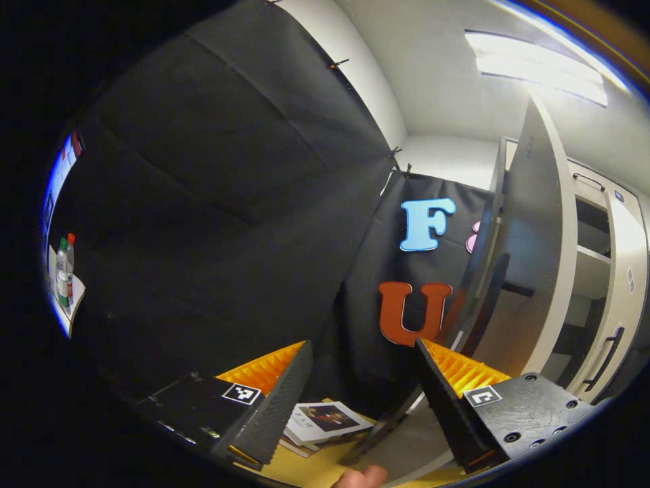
Input: Give the depth of the point at (x=311, y=223) relative to the camera.
Output: Approximately 82.7 cm.
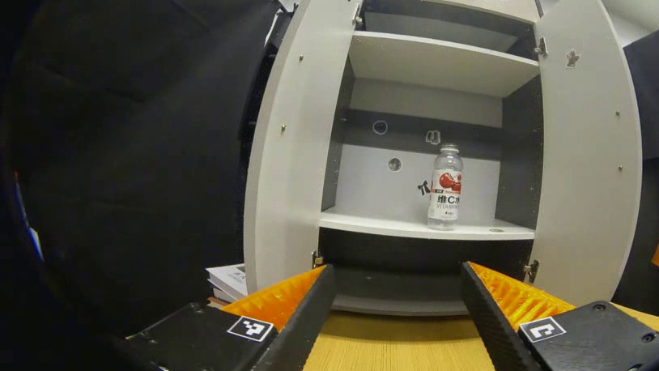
Input: Give the depth of the point at (x=281, y=151) relative to the camera.
Output: Approximately 25.8 cm.
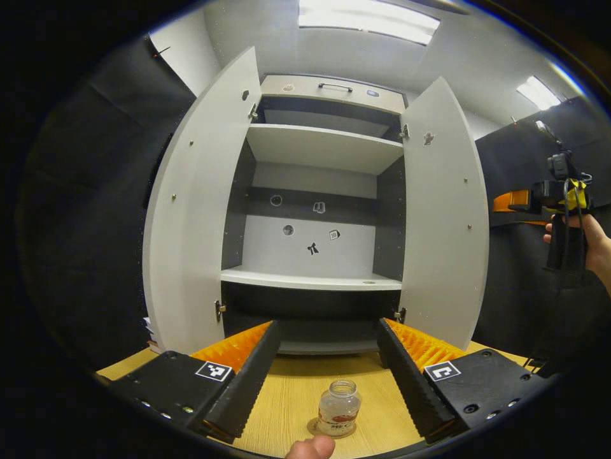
Input: Give the depth of the point at (x=443, y=190) relative to the camera.
Output: Approximately 32.8 cm.
